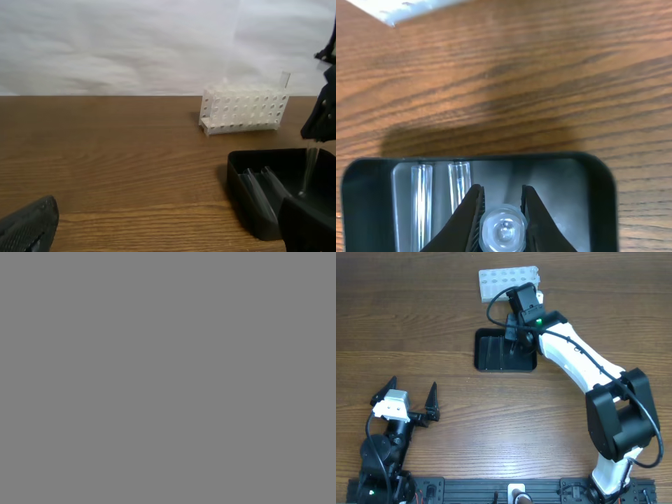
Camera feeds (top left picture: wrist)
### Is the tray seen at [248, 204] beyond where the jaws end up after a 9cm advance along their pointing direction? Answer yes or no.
yes

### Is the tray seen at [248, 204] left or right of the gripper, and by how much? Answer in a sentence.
The side offset from the fingertips to the tray seen at [248, 204] works out to 10.1cm to the right.

